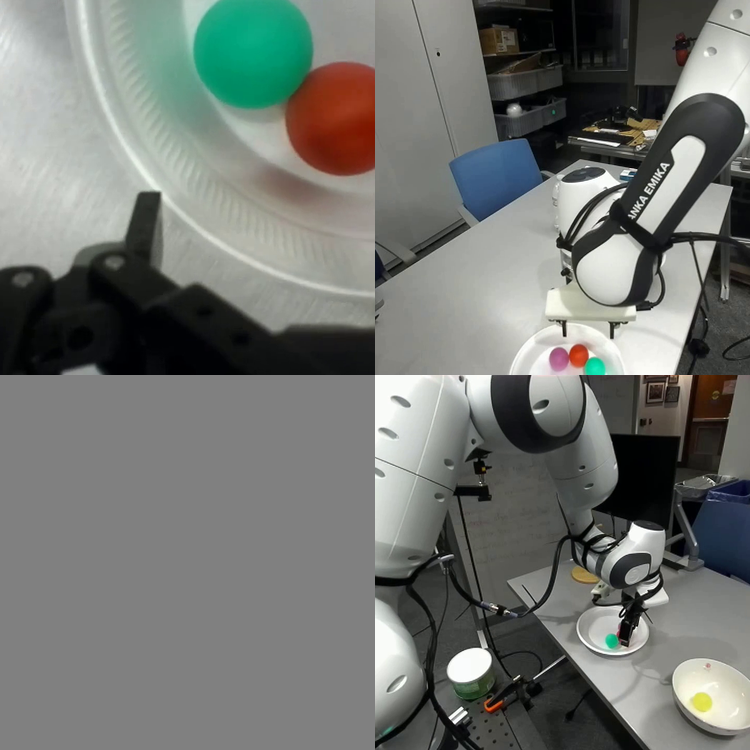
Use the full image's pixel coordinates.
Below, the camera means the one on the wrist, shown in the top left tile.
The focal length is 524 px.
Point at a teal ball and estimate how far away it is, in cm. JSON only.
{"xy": [253, 48], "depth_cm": 16.7}
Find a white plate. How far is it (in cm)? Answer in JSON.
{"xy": [129, 120], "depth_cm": 18.6}
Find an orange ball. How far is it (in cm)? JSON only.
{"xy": [345, 118], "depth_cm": 16.6}
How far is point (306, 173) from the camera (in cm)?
20.7
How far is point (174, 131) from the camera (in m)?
0.194
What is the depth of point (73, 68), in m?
0.200
